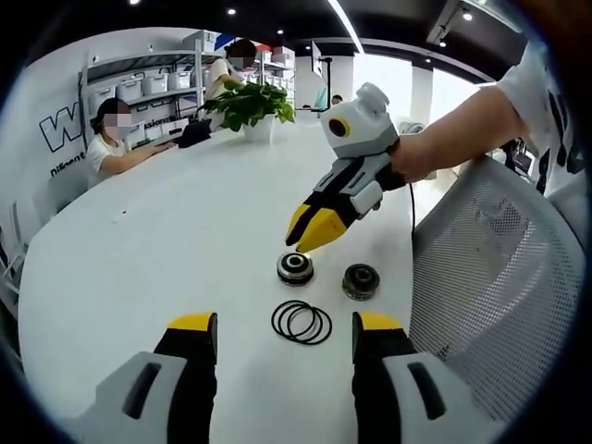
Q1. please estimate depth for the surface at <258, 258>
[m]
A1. 0.25 m

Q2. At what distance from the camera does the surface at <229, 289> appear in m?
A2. 0.21 m

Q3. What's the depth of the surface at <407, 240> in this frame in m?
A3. 0.28 m

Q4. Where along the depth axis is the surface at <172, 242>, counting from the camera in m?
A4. 0.28 m

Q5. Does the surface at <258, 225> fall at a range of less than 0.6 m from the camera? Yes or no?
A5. yes

